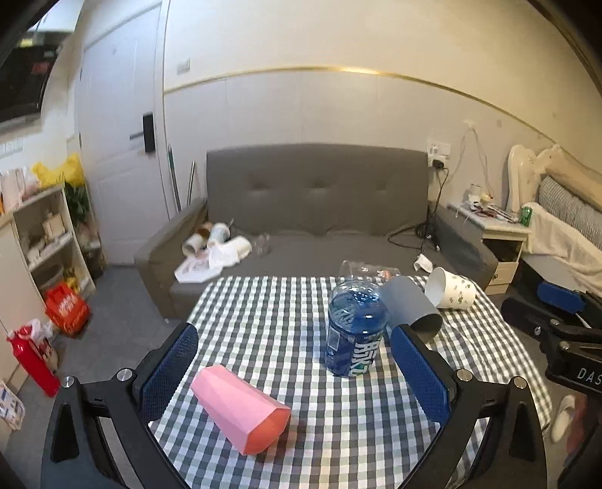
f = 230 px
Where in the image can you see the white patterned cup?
(450, 293)
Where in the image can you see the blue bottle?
(355, 331)
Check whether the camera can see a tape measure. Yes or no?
no
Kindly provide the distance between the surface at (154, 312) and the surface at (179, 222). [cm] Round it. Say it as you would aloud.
fifty-four centimetres
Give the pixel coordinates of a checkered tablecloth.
(264, 325)
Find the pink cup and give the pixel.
(241, 410)
